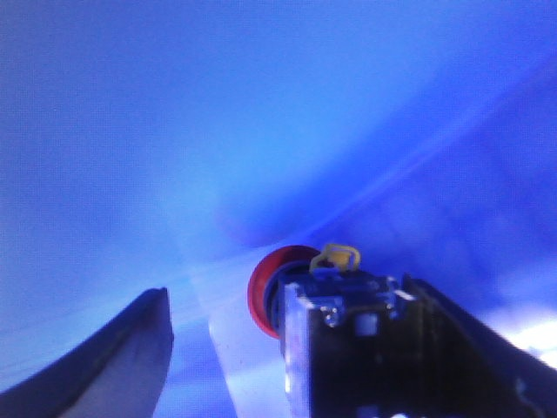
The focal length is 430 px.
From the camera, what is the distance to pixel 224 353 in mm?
278

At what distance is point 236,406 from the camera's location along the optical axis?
27.3 centimetres

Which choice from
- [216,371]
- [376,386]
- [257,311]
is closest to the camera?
[376,386]

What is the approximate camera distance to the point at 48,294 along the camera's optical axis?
0.421ft

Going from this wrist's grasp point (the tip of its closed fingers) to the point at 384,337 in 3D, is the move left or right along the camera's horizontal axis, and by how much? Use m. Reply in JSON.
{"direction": "right", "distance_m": 0.021}

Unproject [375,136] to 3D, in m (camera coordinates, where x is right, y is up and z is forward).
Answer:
(0.025, 0.016, 0.109)

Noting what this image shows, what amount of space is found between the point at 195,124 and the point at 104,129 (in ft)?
0.049

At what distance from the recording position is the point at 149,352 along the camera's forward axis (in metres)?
0.099

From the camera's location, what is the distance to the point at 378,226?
0.507 ft

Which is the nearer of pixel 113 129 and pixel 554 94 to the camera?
pixel 113 129

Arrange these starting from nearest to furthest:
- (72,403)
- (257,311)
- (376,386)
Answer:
1. (72,403)
2. (376,386)
3. (257,311)

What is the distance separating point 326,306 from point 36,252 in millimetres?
67

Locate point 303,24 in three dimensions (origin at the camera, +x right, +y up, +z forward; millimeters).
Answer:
(4, 25, 62)

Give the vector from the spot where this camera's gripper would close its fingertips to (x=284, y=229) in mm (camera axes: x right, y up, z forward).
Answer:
(0, 21, 41)

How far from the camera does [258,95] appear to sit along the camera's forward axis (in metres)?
0.074

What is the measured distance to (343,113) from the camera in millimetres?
92

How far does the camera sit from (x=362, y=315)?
3.76 inches

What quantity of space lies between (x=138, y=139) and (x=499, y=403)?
7.2 cm

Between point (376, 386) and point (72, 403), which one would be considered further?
point (376, 386)

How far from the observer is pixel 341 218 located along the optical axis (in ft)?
0.526

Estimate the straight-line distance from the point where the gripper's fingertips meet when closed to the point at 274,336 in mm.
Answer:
26

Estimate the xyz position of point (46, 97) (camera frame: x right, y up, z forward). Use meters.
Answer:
(-0.031, 0.014, 0.058)

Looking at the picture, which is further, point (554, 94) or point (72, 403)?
point (554, 94)

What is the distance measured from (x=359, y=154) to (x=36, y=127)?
0.261 ft

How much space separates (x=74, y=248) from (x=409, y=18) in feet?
0.293

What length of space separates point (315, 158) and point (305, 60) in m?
0.041

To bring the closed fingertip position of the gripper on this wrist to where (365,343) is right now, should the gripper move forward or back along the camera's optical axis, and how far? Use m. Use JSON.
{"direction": "back", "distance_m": 0.021}
